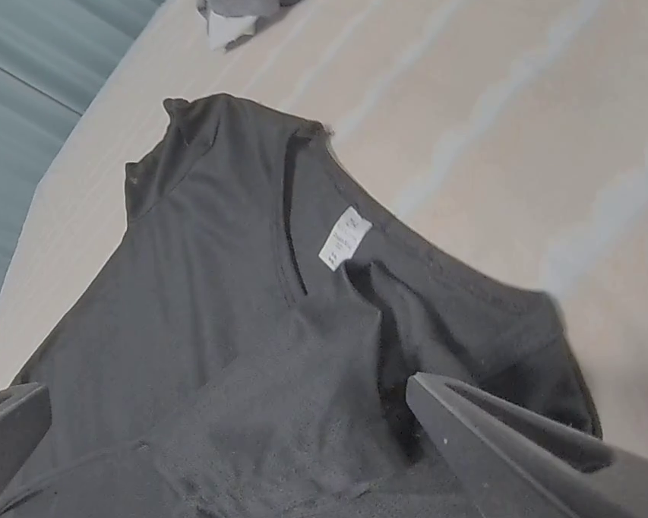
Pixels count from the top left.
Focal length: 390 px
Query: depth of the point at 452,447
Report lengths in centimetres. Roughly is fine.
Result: ~9 centimetres
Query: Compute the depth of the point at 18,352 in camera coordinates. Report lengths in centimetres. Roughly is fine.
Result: ~55 centimetres
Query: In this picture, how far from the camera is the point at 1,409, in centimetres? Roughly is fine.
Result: ~6 centimetres
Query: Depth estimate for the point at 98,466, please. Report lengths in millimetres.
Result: ~263 millimetres
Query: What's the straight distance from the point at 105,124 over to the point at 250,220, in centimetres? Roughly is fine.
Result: ~73 centimetres
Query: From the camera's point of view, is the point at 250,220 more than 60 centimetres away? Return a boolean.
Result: false
